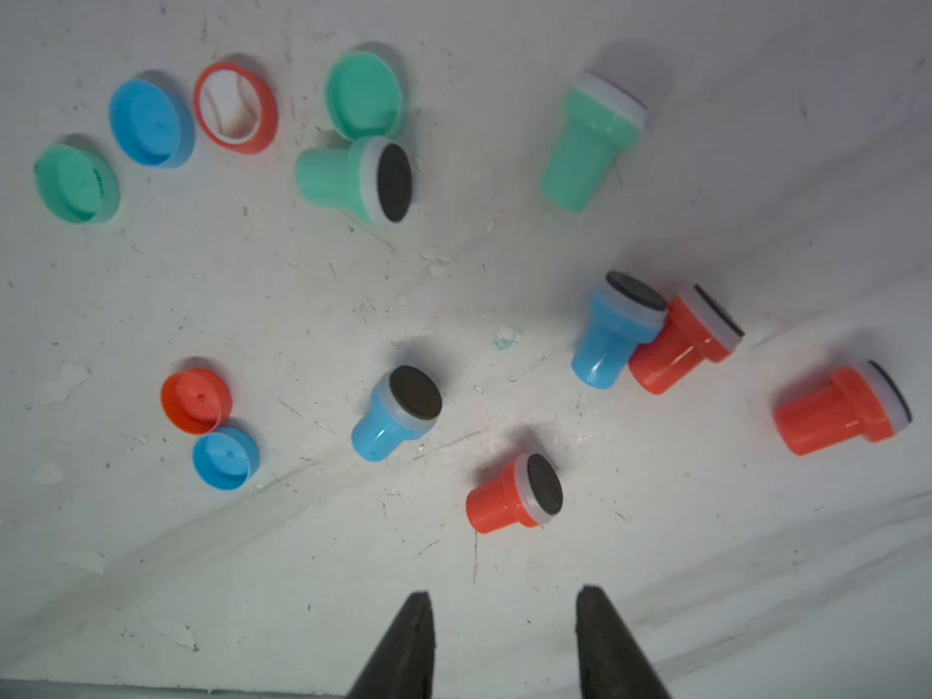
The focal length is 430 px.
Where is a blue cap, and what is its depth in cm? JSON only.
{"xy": [225, 457], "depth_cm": 19.5}
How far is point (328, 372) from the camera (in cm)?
18.3
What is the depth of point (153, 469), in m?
0.204
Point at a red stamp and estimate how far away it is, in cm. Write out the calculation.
Pixel: (512, 495)
Edge pixels: (477, 532), (554, 471)
Span in pixels = sqrt((554 - 477)**2 + (532 - 471)**2) = 98 px
Real span ~ 3.9 cm
Depth = focal length * real span / span in pixels = 430 * 3.9 / 98 = 17.1 cm
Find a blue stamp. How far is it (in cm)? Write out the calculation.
Pixel: (394, 414)
Edge pixels: (353, 445), (432, 382)
Span in pixels = sqrt((432 - 353)**2 + (445 - 382)**2) = 101 px
Real span ~ 3.9 cm
Depth = focal length * real span / span in pixels = 430 * 3.9 / 101 = 16.6 cm
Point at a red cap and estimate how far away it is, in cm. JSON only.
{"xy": [196, 401], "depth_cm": 19.0}
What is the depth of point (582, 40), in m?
0.145
